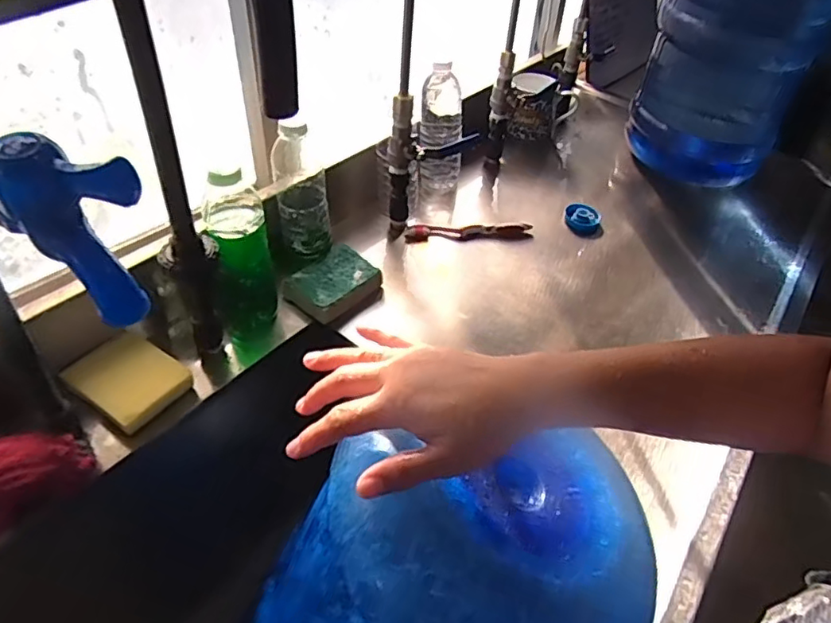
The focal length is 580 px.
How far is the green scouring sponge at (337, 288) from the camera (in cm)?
72.3
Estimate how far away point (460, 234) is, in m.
0.844
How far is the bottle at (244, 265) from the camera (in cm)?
65.6
